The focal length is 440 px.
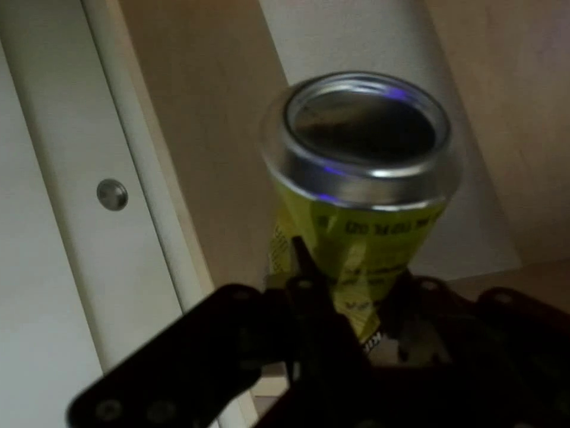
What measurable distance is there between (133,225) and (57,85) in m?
0.273

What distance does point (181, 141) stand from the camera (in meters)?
0.374

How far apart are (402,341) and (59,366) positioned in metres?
0.639

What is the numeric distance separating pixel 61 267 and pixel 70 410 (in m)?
0.652

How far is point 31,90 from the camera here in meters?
0.691

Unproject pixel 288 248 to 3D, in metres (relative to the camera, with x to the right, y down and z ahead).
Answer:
(0.001, 0.013, 0.167)

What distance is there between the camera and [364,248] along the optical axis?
4.89 inches

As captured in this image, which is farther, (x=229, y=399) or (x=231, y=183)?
(x=231, y=183)

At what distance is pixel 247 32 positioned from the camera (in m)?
0.510

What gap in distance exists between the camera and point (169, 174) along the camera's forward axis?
14.09 inches

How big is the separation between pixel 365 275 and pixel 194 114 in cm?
30.4

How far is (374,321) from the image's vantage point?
0.507 ft

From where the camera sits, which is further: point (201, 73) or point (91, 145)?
point (91, 145)

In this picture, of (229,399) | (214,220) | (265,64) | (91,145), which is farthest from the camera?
(91,145)

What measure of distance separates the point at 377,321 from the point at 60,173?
686mm

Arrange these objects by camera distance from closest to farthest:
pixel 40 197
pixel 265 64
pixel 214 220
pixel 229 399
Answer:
pixel 229 399
pixel 214 220
pixel 265 64
pixel 40 197

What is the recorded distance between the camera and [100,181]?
758 mm

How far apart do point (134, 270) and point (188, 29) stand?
48.3 cm

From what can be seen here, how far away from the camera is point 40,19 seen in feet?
2.379

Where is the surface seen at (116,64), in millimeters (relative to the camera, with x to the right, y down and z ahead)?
(-311, -275, 791)

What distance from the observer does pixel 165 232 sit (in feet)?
2.707

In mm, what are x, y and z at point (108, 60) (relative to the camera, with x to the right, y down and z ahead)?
(-328, -286, 800)

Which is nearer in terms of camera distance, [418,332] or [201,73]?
[418,332]
